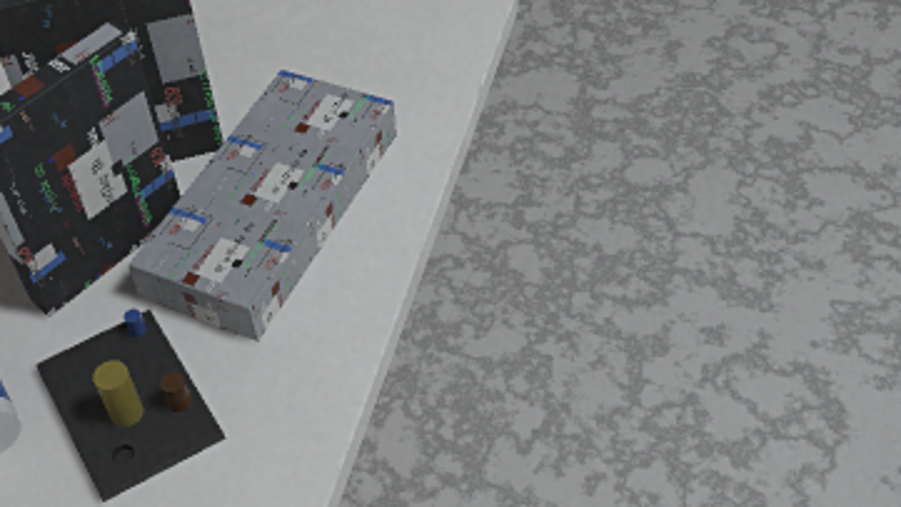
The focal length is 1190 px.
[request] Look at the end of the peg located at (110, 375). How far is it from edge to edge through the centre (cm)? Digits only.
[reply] 2.4
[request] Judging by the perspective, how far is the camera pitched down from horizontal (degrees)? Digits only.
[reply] 50
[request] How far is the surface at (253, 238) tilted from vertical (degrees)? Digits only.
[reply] 90
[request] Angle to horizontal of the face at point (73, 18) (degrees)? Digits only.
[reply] 90
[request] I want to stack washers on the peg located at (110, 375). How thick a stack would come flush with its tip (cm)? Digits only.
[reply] 4.7
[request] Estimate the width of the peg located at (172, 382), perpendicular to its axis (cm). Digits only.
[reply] 1.7
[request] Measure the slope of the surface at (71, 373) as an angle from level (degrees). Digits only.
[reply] 0
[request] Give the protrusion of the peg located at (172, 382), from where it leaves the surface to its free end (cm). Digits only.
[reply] 2.5
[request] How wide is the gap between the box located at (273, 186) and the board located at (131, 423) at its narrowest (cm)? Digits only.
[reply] 1.0
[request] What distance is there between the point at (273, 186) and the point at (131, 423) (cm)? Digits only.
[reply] 21.8
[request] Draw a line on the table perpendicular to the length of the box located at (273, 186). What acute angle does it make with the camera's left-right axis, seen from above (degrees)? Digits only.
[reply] 26
